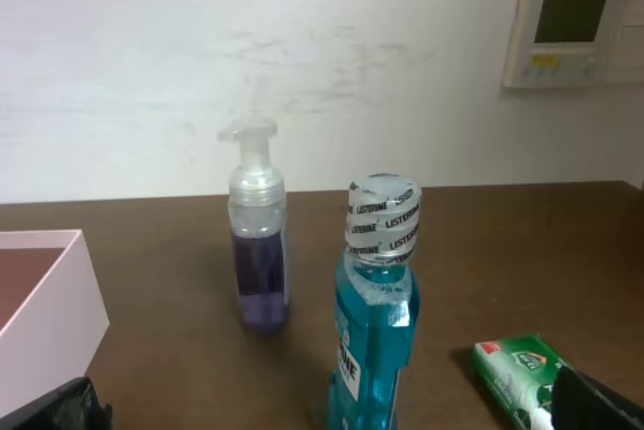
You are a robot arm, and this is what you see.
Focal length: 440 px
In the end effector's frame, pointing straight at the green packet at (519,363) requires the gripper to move down.
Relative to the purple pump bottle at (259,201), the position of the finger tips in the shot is lower.
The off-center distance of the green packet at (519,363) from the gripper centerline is 14.2 centimeters right.
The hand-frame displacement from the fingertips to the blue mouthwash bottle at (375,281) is 2.9 centimeters right, 2.3 centimeters down and 9.4 centimeters forward.
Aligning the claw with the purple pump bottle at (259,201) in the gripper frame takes 3.6 centimeters left and 3.5 centimeters down.
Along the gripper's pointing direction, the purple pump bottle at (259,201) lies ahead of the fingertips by 22.9 centimeters.
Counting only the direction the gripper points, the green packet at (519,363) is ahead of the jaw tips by 16.2 centimeters.
